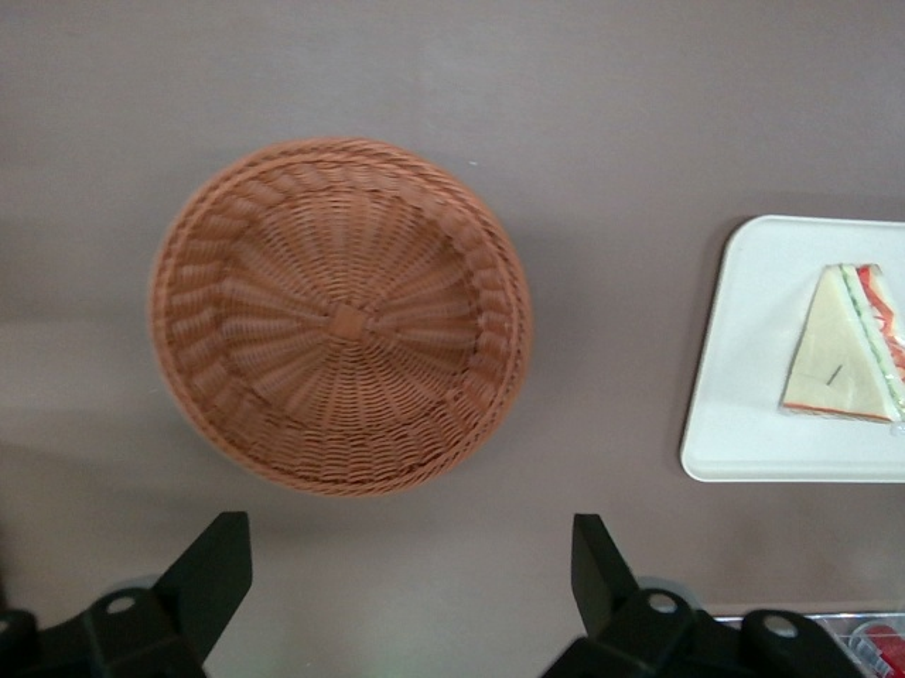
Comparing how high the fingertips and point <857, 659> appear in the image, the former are higher.
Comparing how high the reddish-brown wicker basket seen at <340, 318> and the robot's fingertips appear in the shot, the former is higher.
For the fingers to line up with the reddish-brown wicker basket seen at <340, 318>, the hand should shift 85 millimeters left.
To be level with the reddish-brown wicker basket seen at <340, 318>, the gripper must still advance 311 millimeters.
